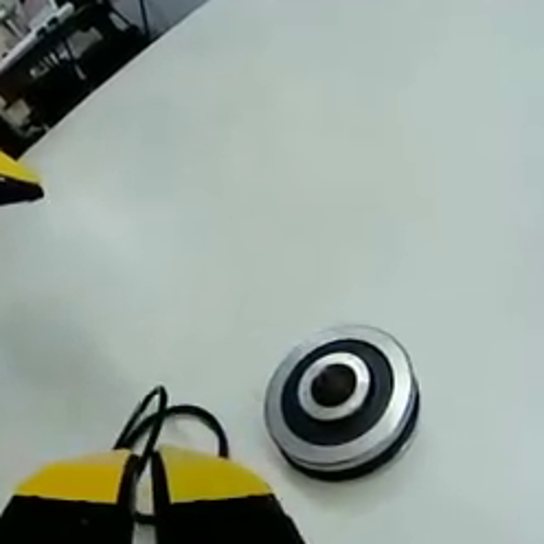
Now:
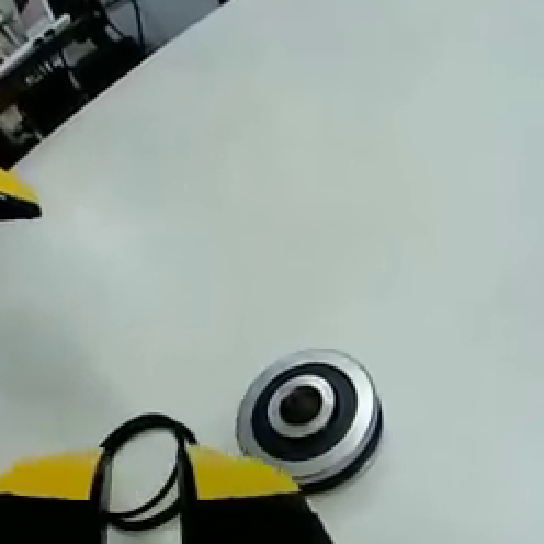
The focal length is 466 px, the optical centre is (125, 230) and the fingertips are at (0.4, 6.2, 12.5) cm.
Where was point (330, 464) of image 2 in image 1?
[368, 447]
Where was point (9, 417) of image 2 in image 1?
[21, 410]
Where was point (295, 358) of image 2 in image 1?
[325, 335]
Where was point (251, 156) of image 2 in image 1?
[262, 134]
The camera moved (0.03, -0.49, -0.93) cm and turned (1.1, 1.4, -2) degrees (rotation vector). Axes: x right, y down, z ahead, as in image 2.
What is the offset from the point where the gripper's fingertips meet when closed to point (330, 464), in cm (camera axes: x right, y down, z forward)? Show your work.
Match in image 1: (368, 447)
Lens distortion: too large to triangulate
Estimated depth ≈ 10.2 cm
Right of the camera ≈ 5.4 cm
Down from the camera ≈ 6.1 cm
From the fingertips = (right, down, depth) - fingertips = (5.4, 6.1, 10.2) - (0.4, 6.2, 12.5) = (5.0, -0.1, -2.3) cm
Between the fingers? maybe
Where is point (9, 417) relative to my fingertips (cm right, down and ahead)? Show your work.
Match in image 1: (21, 410)
Lens distortion: too large to triangulate
Estimated depth ≈ 21.5 cm
Right of the camera ≈ -5.8 cm
Down from the camera ≈ 9.4 cm
From the fingertips = (right, down, depth) - fingertips = (-5.8, 9.4, 21.5) - (0.4, 6.2, 12.5) = (-6.2, 3.2, 9.0) cm
Between the fingers? no
